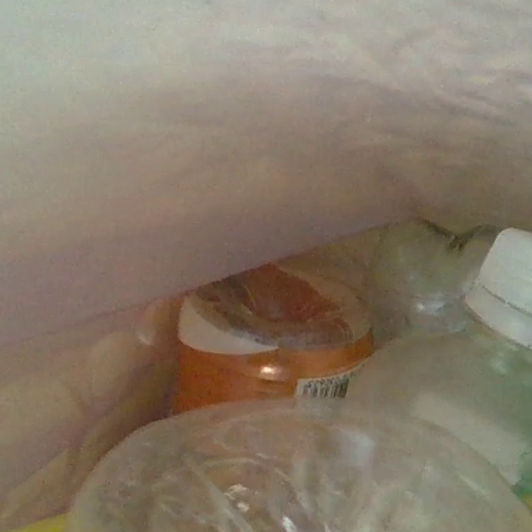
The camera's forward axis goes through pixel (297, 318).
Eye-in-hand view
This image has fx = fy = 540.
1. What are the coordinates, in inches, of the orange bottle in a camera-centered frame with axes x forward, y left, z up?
(5.4, 0.3, -0.4)
